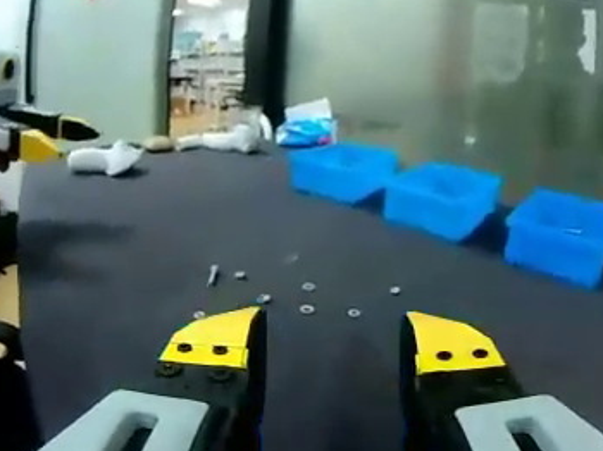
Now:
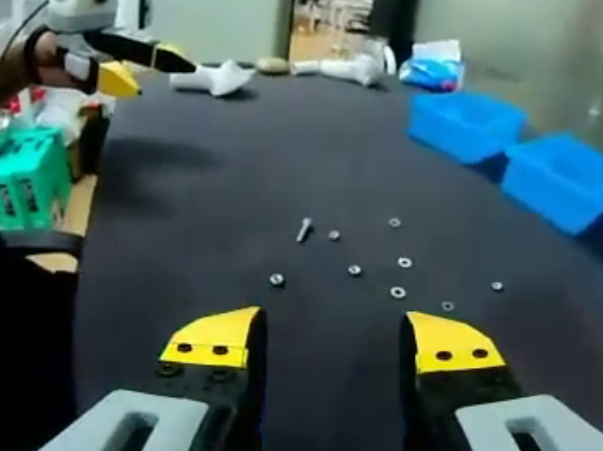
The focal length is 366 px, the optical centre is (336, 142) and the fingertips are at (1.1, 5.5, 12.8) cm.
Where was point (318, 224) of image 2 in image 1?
[224, 268]
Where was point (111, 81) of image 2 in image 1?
[33, 148]
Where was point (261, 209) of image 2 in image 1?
[173, 265]
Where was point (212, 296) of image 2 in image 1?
[147, 342]
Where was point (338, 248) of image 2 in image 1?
[246, 284]
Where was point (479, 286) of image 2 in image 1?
[380, 293]
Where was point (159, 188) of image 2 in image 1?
[76, 261]
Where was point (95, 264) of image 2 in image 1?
[35, 328]
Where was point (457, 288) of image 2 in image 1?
[360, 297]
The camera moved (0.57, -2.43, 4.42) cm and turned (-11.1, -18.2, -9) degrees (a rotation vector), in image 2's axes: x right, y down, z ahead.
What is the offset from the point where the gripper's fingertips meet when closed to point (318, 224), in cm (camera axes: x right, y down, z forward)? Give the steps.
Match in image 1: (224, 268)
Lens distortion: too large to triangulate
Estimated depth: about 29.7 cm
Right of the camera: about -1.5 cm
Down from the camera: about 6.8 cm
From the fingertips = (right, down, depth) - fingertips = (-1.5, 6.8, 29.7) - (1.1, 5.5, 12.8) = (-2.6, 1.3, 16.9) cm
Would closing now pinch that exact spot? no
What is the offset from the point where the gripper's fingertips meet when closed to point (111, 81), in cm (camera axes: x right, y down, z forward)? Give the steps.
Match in image 1: (33, 148)
Lens distortion: too large to triangulate
Estimated depth: about 26.0 cm
Right of the camera: about -18.8 cm
Down from the camera: about -5.1 cm
From the fingertips = (right, down, depth) - fingertips = (-18.8, -5.1, 26.0) - (1.1, 5.5, 12.8) = (-19.9, -10.6, 13.2) cm
Would closing now pinch that exact spot? no
